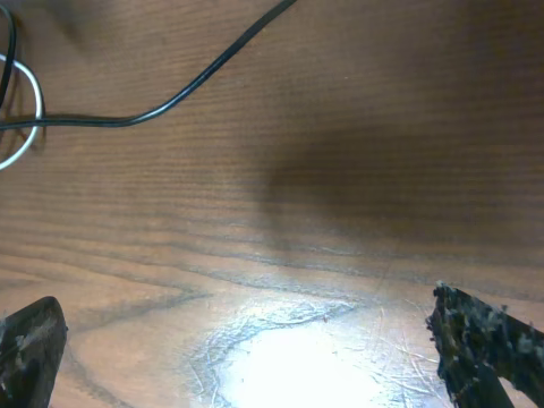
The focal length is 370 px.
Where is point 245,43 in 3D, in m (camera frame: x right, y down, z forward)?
(-0.014, -0.086, 0.195)

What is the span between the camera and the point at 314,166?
0.181 m

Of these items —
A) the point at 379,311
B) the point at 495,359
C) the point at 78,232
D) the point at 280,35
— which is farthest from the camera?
the point at 78,232

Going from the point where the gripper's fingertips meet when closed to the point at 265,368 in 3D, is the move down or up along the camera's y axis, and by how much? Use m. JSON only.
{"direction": "down", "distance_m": 0.046}

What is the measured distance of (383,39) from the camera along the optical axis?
0.583 ft

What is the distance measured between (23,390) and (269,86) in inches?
6.37

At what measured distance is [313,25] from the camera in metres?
0.187

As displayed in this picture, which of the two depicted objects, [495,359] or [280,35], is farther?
[280,35]

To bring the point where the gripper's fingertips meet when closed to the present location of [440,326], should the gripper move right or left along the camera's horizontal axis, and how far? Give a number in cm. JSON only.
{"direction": "right", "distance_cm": 5.1}

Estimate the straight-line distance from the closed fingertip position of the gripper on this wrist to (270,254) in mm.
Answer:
89

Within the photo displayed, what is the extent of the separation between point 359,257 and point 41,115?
215 millimetres

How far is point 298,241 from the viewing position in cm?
18.0

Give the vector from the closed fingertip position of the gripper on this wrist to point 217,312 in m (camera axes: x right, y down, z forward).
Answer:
(-0.020, 0.021, 0.093)

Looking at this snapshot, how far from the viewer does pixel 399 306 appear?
167 mm

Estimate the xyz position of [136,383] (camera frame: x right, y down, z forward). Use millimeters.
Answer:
(-75, 99, 196)

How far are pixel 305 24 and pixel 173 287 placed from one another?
15.3cm

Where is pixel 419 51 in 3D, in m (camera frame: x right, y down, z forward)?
(0.067, -0.070, 0.173)

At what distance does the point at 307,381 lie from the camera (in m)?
0.174

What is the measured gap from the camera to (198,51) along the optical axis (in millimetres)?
202

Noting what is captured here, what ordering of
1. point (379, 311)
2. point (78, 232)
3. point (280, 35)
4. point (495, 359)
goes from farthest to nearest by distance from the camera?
point (78, 232) > point (280, 35) > point (379, 311) > point (495, 359)

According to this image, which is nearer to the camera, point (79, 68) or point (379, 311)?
point (379, 311)

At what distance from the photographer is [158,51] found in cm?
20.9

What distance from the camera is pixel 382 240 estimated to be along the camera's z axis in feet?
0.560

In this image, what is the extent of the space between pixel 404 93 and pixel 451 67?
0.072ft

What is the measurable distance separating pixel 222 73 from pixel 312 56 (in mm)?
48

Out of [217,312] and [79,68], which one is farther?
[79,68]

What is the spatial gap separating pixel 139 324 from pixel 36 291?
78mm
